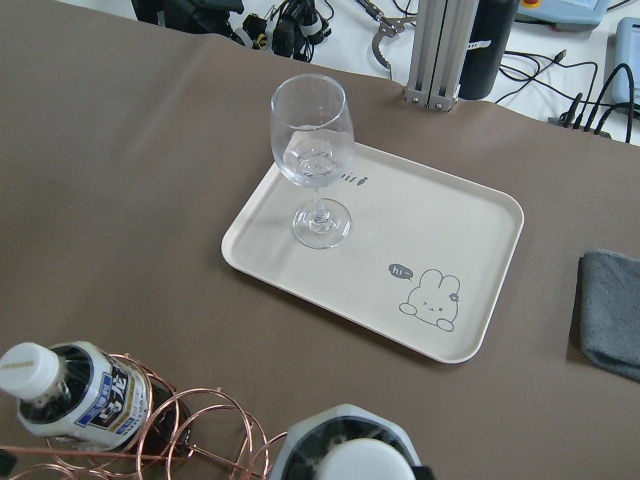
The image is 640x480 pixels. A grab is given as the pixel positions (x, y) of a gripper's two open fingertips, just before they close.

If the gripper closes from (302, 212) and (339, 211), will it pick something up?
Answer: Yes

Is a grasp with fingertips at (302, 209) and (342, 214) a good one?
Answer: Yes

